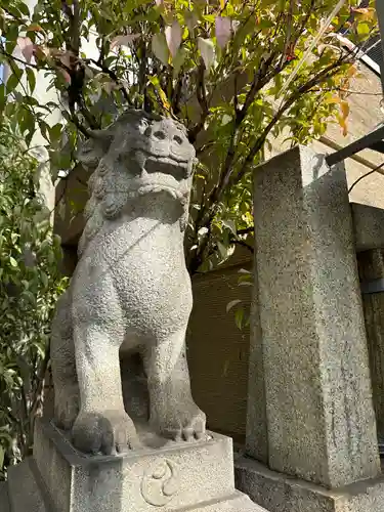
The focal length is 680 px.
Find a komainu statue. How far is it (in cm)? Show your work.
Location: (128, 289)
Edges: (113, 452), (143, 114)
Size in pixels = √((143 - 113)² + (452 - 114)²) = 339 px
Actual size ≈ 76.0 cm
Depth = focal length · actual size / size in pixels = 680 · 76.0 / 339 = 152.4 cm
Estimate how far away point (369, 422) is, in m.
1.651
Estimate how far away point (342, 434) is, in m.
1.586
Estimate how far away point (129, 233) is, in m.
1.511
